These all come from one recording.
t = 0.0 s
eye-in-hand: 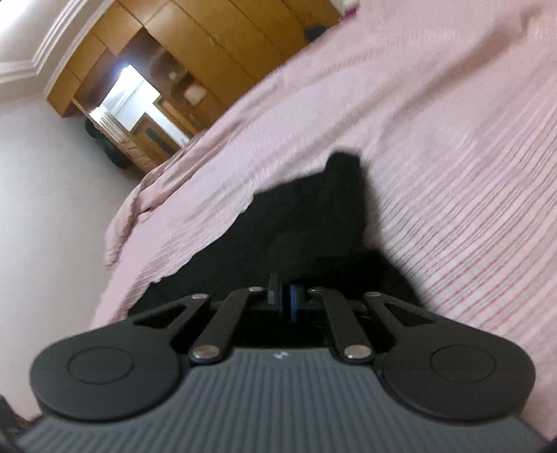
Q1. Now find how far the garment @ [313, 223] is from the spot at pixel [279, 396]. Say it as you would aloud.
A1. Sixteen centimetres.

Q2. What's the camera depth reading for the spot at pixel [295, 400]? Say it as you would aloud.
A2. Four centimetres.

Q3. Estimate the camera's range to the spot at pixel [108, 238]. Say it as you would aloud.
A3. One hundred four centimetres.

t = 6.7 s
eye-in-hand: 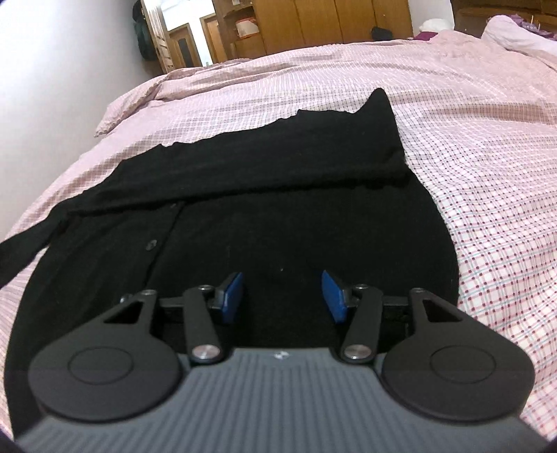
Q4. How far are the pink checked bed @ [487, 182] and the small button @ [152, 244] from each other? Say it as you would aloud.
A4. Thirty centimetres.

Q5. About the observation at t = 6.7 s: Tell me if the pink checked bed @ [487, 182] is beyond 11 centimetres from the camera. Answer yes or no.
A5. Yes.

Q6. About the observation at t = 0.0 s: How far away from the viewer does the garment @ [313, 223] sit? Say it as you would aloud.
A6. Twenty centimetres.

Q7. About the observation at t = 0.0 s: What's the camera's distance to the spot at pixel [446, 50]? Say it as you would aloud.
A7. Twenty-four centimetres.

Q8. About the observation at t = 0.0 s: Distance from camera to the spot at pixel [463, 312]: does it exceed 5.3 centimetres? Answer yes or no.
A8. Yes.

